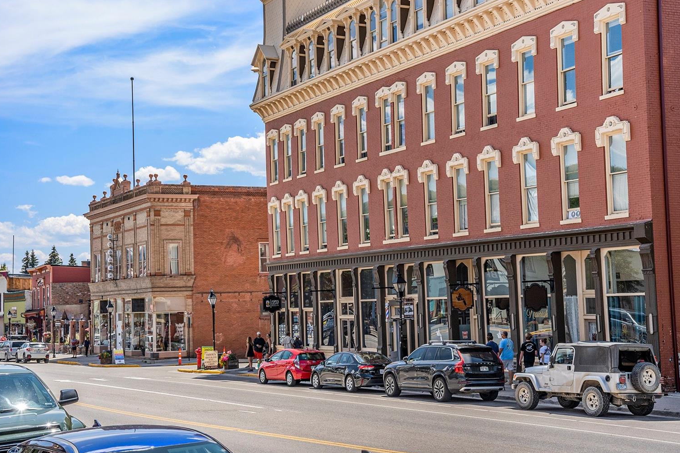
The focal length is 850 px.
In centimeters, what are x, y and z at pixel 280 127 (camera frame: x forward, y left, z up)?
(4733, 331, 553)

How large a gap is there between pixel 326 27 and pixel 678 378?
974 inches

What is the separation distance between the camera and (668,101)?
1038 inches

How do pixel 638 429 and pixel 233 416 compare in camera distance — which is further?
pixel 233 416

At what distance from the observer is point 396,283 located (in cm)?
3388

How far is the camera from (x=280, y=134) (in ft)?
155

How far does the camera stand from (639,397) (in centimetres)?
2025

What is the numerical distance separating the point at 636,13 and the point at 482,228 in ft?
32.7

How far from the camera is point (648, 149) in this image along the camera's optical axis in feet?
84.8

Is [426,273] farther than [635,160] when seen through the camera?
Yes

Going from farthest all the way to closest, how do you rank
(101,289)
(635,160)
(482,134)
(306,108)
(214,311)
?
(101,289)
(214,311)
(306,108)
(482,134)
(635,160)

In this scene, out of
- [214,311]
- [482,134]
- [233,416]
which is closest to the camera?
[233,416]

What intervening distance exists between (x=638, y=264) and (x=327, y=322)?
64.4 feet

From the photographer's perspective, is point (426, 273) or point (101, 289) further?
point (101, 289)

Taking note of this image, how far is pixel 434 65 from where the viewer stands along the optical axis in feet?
116

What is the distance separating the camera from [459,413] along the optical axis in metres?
21.8

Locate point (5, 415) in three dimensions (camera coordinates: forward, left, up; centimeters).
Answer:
(1211, 478, -270)

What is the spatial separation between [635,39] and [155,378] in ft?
87.2

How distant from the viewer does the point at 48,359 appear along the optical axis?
2541 inches

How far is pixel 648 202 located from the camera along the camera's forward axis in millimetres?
25691

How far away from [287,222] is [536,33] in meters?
20.4

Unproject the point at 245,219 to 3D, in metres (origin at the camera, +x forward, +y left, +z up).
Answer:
(64.15, 7.16, 0.56)

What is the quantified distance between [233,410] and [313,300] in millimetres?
20758
